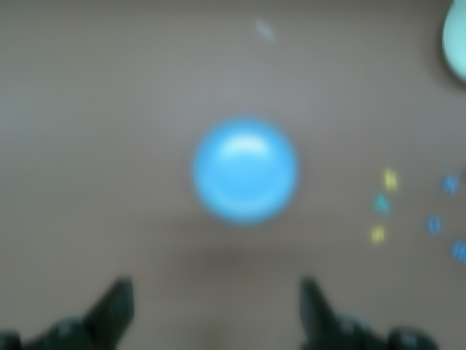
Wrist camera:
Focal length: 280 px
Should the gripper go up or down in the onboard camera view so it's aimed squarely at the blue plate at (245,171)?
up
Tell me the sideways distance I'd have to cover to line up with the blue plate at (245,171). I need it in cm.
3.0 right
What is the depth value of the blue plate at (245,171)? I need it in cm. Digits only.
56.4
